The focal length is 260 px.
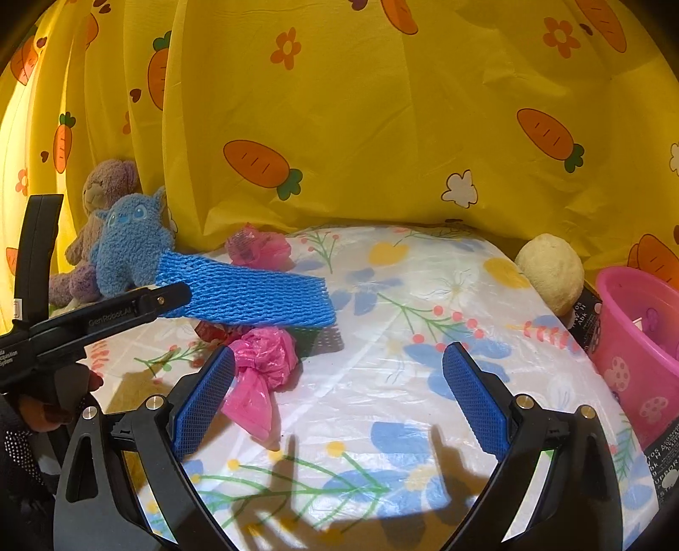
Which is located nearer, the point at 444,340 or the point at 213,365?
the point at 213,365

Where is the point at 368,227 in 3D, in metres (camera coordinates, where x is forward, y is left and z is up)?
(0.449, -0.053, 0.087)

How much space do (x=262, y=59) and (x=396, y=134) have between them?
0.290 metres

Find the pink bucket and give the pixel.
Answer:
(636, 339)

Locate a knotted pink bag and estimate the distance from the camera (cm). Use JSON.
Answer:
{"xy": [263, 373], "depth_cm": 19.4}

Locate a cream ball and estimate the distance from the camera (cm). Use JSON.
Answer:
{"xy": [550, 273], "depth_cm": 30.6}

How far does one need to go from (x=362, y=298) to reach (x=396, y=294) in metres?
0.042

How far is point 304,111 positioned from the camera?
359 mm

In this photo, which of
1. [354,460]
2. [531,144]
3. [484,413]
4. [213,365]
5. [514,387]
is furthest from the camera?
[531,144]

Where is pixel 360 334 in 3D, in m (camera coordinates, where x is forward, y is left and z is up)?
(0.266, -0.024, -0.058)

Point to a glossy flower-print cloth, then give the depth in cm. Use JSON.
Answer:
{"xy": [425, 271], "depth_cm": 33.8}

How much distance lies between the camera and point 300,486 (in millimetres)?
132

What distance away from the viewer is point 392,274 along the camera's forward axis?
353 mm

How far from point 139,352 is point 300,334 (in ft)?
0.706

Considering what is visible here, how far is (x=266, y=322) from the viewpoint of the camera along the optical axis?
0.211 meters

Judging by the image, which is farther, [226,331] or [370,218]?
[370,218]

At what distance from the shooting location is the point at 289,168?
446mm

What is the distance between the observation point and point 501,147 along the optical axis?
34.9 centimetres

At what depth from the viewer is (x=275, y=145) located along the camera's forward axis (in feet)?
1.383

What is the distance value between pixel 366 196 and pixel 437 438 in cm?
35.8

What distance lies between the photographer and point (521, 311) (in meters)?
0.254
